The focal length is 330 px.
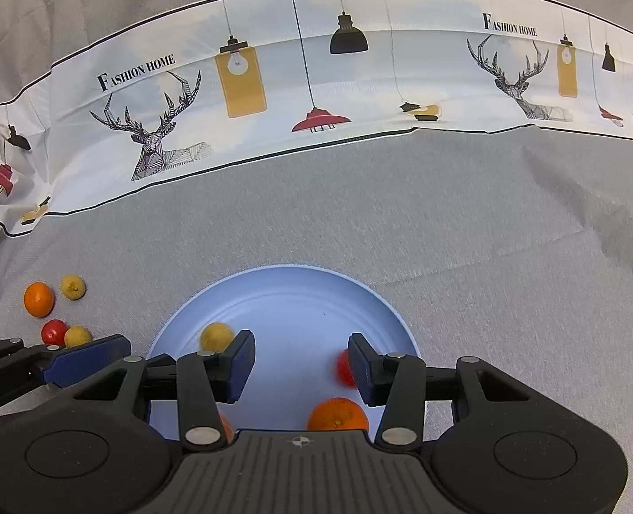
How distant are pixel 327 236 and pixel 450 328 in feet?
0.454

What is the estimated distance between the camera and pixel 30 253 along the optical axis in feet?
1.081

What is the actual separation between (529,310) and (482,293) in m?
0.048

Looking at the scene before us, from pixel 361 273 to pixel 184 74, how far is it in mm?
400

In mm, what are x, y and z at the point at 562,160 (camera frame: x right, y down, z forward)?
(334, -131, 346)

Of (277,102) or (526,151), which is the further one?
(277,102)

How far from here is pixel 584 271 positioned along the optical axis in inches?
10.03

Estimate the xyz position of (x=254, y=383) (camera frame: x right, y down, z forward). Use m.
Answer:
(-0.045, 0.092, 0.227)

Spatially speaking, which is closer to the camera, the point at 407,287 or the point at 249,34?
the point at 407,287

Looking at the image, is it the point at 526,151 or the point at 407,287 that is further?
the point at 526,151

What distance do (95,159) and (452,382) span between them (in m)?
0.577

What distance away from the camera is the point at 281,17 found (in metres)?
0.389

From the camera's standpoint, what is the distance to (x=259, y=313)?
26.1 centimetres

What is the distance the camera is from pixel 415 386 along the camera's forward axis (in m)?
0.077

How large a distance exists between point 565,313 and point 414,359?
0.239 meters

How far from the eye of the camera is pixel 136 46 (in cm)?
37.0

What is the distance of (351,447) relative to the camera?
0.179 ft

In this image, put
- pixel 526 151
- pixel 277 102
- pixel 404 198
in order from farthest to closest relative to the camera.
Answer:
1. pixel 277 102
2. pixel 526 151
3. pixel 404 198

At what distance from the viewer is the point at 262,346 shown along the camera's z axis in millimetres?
245

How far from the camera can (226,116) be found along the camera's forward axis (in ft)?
1.520

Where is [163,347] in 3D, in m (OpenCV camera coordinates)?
(-0.117, 0.070, 0.230)

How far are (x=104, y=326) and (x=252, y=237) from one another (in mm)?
173

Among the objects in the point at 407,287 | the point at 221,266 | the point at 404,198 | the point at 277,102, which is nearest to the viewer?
the point at 407,287
